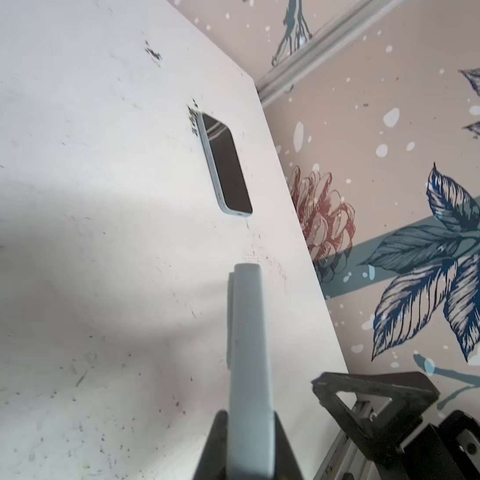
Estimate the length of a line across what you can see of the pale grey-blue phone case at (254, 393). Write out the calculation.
True size ≈ 1.1 cm
Edges: (229, 393), (272, 394)
Apparent size = √((272 - 229)² + (394 - 393)²) = 43 px
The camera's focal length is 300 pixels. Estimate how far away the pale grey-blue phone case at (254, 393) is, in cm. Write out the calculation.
Depth = focal length × true size / apparent size = 300 × 1.1 / 43 = 7.7 cm
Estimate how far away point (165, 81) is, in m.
0.404
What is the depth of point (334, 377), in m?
0.181
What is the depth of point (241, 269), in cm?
10.7
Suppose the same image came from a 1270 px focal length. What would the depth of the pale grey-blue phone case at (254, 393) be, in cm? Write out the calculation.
Depth = focal length × true size / apparent size = 1270 × 1.1 / 43 = 32.5 cm
